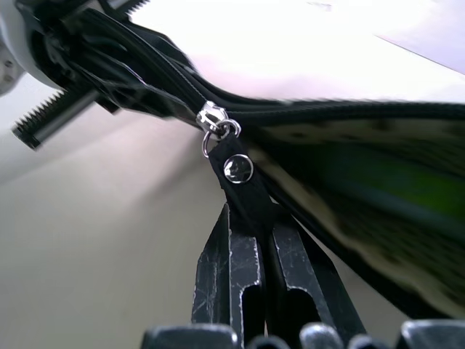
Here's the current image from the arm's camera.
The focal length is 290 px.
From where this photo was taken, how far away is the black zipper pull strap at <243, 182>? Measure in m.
around 0.077 m
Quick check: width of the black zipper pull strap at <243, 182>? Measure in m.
around 0.010 m
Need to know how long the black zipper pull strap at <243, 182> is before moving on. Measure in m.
around 0.030 m
